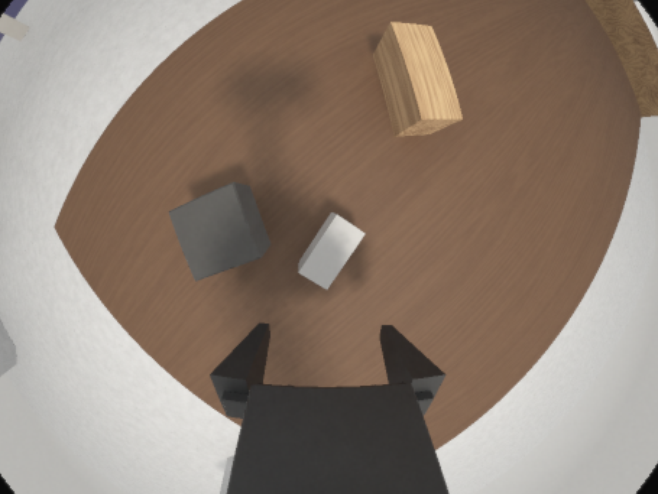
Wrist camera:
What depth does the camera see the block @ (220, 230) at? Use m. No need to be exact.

about 0.14 m

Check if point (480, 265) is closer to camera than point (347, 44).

no

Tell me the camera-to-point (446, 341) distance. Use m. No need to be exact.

about 0.24 m

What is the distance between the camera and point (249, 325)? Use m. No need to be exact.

about 0.21 m

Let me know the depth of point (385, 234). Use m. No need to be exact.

about 0.20 m

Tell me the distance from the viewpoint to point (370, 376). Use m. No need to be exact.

about 0.23 m

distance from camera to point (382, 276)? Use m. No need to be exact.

about 0.21 m

